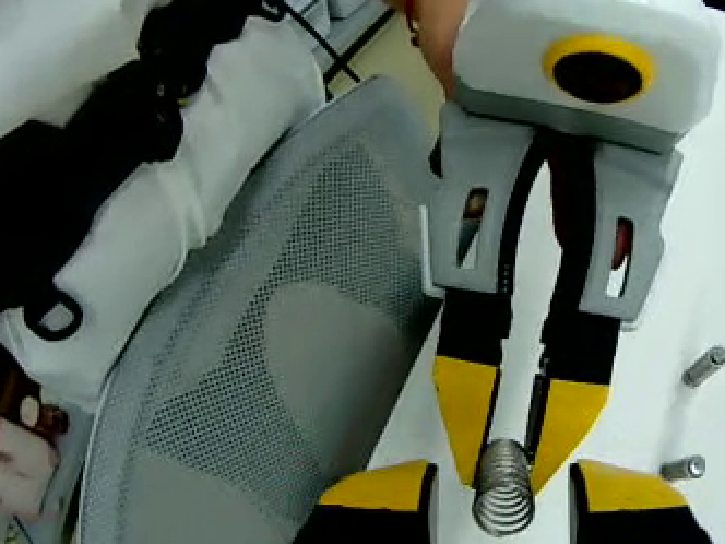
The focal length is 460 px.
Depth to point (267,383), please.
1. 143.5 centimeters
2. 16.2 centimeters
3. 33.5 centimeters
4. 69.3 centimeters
3.
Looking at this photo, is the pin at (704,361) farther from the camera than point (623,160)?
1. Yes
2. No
1.
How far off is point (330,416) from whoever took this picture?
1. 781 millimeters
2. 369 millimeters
2.
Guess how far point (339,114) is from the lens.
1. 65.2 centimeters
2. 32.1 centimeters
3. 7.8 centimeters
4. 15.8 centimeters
2.
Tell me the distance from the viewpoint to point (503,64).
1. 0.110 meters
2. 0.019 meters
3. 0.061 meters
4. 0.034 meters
1.
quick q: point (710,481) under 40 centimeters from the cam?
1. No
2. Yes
2.
